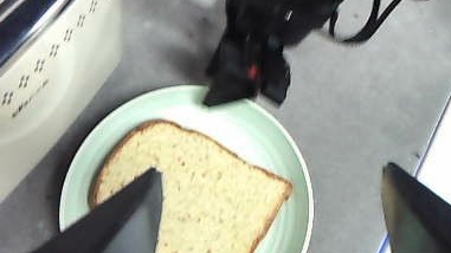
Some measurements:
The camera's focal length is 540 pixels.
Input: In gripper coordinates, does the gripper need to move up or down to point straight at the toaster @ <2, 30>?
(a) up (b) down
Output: (b)
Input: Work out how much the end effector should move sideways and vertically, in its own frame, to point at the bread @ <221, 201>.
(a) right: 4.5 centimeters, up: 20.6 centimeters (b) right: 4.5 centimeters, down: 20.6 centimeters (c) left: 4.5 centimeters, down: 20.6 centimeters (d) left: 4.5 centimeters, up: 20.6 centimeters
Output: (c)
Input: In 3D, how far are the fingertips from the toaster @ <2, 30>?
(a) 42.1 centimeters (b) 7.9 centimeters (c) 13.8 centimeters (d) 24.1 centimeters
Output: (d)
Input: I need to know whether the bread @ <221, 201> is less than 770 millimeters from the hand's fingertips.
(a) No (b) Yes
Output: (b)
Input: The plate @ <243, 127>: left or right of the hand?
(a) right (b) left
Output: (b)
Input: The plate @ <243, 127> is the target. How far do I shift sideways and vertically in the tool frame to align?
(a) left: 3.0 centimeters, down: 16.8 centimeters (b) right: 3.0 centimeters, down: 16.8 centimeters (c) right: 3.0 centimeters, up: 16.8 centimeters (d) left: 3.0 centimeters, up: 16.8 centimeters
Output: (a)
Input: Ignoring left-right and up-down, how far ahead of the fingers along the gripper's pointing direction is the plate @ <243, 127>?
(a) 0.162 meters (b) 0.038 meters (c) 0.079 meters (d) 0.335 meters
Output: (d)
